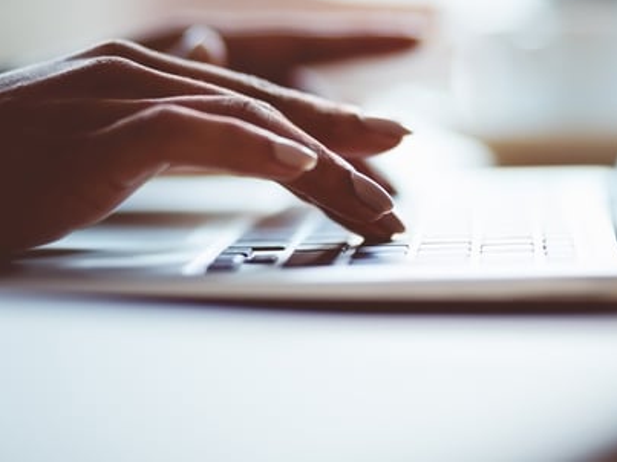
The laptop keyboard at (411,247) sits 43cm from the camera.
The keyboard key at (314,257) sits 41cm from the camera.
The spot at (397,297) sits 38cm from the camera.
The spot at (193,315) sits 38cm from the camera.
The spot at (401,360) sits 36cm from the camera.
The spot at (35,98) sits 41cm from the camera.
